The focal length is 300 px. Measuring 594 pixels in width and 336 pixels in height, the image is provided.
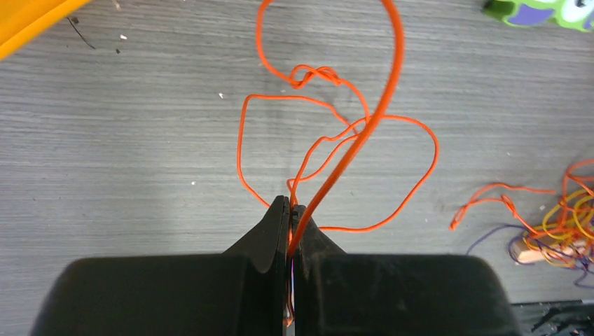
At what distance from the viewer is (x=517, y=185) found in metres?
0.260

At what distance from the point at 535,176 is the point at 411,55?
173 mm

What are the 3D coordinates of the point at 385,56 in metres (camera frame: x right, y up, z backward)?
(0.051, 0.065, -0.174)

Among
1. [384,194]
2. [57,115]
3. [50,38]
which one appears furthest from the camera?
[384,194]

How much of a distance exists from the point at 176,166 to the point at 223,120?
51mm

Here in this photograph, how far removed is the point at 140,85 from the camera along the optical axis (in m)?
0.169

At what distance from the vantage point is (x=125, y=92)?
0.171 meters

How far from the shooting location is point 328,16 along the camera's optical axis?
157 millimetres

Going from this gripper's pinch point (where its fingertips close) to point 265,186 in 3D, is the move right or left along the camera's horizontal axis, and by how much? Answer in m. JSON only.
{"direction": "left", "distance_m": 0.020}

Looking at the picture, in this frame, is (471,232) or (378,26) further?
(471,232)

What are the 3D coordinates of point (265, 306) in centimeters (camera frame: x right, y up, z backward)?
(-0.6, -2.4, -5.2)

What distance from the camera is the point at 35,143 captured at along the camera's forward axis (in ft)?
0.605

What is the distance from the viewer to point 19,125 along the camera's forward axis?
0.177 m

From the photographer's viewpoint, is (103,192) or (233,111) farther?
(103,192)

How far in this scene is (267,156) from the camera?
0.691 ft

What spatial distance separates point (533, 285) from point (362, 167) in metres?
0.343

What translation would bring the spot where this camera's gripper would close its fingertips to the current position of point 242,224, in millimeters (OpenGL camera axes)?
(-42, -28, -103)

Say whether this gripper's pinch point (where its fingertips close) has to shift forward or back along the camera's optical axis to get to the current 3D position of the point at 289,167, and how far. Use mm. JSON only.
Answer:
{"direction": "forward", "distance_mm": 70}

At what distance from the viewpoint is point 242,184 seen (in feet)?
0.736

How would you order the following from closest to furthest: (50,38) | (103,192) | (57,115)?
1. (50,38)
2. (57,115)
3. (103,192)

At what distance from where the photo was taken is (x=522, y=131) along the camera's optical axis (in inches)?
8.74

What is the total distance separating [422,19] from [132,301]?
0.603ft

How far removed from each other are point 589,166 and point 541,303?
11.11 inches

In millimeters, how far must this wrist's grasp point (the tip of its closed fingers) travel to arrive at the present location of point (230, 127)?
74

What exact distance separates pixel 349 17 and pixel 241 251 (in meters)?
0.136

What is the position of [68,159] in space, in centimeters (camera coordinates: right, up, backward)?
(-14.9, 0.6, -19.5)

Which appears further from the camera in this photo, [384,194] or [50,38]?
[384,194]
